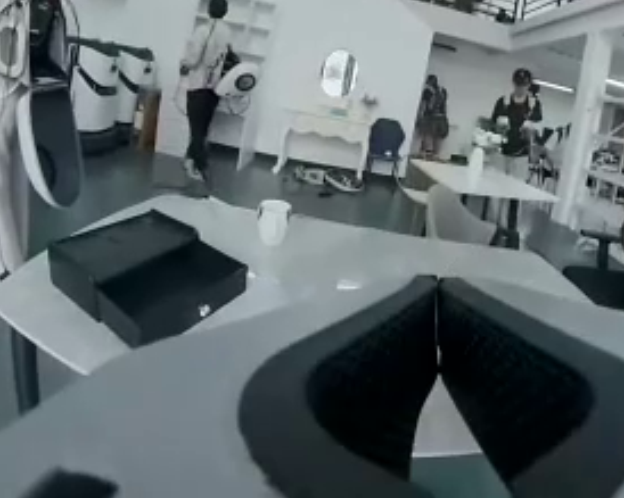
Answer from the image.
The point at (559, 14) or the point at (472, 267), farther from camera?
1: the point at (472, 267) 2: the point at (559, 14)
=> 2
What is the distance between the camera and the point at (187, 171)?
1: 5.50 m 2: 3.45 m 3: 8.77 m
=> 2
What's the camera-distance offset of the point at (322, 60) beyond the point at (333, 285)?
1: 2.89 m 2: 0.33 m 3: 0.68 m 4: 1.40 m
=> 1
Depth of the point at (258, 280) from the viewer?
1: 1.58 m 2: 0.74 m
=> 2
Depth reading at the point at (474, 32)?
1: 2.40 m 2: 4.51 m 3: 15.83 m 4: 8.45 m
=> 2
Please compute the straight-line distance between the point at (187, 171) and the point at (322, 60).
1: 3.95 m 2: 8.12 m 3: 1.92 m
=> 3
